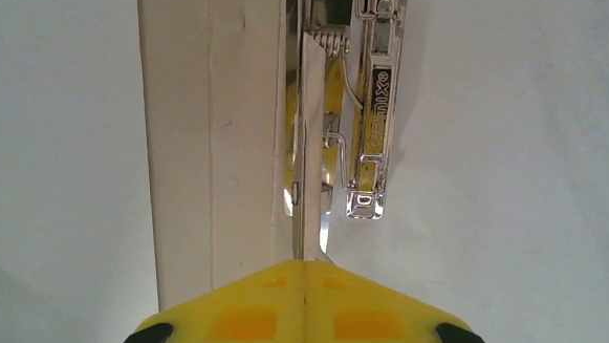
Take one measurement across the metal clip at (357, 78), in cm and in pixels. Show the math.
True size ≈ 2.8 cm
Endpoints: (286, 78), (397, 79)
Apparent size = √((397 − 286)² + (79 − 78)²) = 111 px
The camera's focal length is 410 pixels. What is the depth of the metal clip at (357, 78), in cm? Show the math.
Distance from the camera = focal length × true size / apparent size = 410 × 2.8 / 111 = 10.3 cm
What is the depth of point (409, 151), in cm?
11.6
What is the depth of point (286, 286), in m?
0.078
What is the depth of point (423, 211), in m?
0.121
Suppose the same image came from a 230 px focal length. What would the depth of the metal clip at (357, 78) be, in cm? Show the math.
Distance from the camera = focal length × true size / apparent size = 230 × 2.8 / 111 = 5.8 cm
